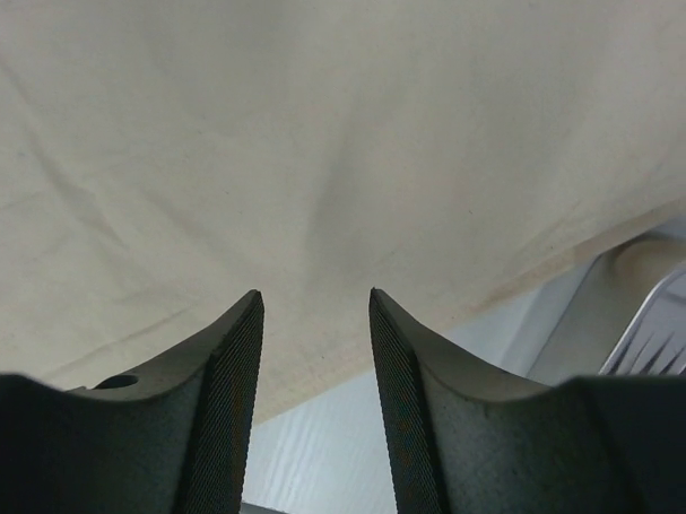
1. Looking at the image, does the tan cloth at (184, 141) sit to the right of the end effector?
Nope.
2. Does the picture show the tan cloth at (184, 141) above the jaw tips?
Yep.
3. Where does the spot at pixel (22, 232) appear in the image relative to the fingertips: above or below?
Above.
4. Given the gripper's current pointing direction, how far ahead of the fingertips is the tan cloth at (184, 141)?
Around 7 centimeters.
